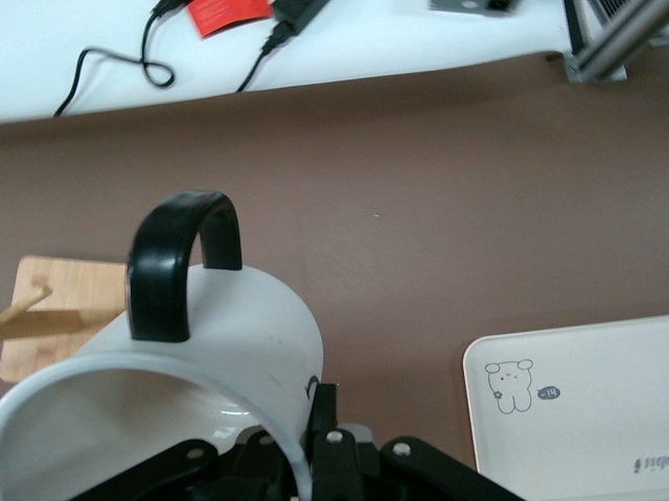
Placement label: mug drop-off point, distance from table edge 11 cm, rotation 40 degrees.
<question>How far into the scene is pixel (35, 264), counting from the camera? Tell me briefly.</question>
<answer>533mm or so.</answer>
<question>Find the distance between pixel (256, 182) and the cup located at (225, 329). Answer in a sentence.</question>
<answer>My estimate is 451mm.</answer>
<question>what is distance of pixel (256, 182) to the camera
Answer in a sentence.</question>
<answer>It's roughly 545mm from the lens.</answer>
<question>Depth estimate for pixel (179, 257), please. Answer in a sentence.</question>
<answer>Pixel (179, 257) sits about 99mm away.</answer>
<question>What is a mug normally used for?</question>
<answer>Drinking hot beverages</answer>
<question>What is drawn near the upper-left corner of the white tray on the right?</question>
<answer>A simple line drawing of a cute animal is on the tray, with a small dark speech bubble beside it.</answer>
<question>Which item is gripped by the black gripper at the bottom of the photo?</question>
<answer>The black gripper is holding a white mug with a black handle.</answer>
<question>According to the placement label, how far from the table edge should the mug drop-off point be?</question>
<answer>11 cm</answer>
